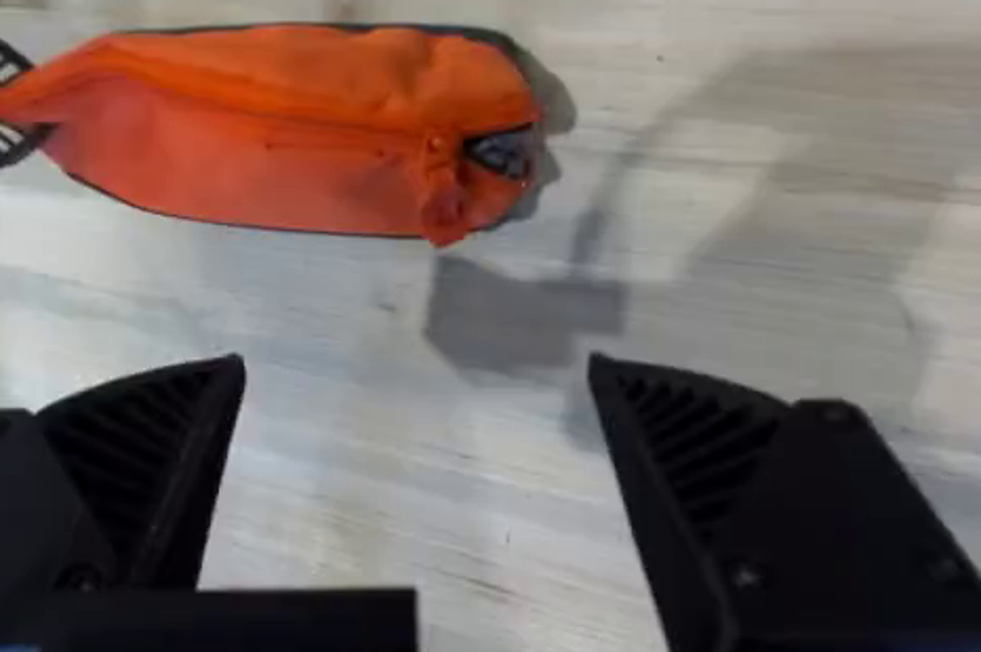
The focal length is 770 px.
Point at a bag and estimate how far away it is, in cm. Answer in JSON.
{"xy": [281, 127], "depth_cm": 25.6}
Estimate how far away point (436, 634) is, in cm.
37.5
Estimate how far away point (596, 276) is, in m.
0.32
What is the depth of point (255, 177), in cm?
27.7
